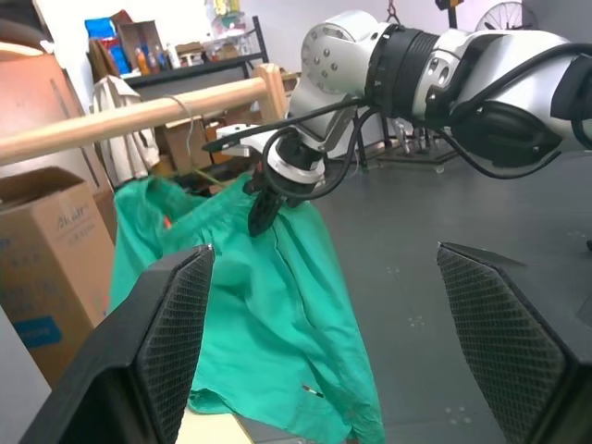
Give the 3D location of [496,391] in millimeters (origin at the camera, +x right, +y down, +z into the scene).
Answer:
(42, 36, 77)

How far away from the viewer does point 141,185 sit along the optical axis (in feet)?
1.267

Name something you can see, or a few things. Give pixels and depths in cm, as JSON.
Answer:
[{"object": "shorts", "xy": [268, 305], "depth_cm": 39.0}]

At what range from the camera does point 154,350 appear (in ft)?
0.210

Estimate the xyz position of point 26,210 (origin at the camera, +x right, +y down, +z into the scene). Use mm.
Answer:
(-712, -32, 936)

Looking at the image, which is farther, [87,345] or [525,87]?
[525,87]

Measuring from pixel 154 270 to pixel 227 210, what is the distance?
31.2cm

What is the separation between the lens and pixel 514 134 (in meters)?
0.238

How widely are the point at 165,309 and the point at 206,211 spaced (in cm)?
32.5

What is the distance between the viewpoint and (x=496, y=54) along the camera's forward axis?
0.789ft

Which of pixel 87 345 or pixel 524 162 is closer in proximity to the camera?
pixel 87 345

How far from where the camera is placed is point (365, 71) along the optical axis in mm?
283

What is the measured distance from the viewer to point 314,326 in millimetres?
387

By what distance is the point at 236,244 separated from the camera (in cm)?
39.3

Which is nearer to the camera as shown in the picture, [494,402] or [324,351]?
[494,402]

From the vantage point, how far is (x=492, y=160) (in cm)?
27.0

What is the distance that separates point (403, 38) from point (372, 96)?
4.7 centimetres

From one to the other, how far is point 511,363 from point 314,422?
14.28 inches
